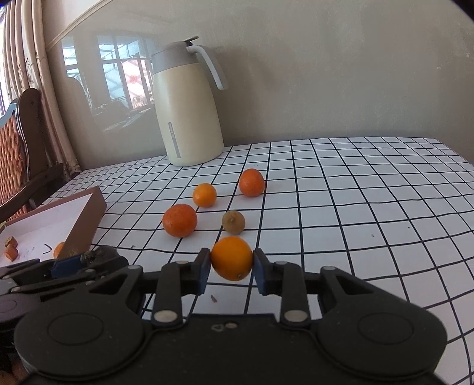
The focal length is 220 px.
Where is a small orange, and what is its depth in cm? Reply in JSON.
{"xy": [231, 256], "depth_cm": 12.8}
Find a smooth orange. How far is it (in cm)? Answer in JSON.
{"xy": [251, 181], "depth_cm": 29.3}
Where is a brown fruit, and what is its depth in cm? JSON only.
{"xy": [233, 219], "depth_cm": 23.8}
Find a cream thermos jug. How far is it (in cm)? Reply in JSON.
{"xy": [186, 112], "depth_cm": 40.4}
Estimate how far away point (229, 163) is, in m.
0.43
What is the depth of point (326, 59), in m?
0.39
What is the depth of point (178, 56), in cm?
35.4
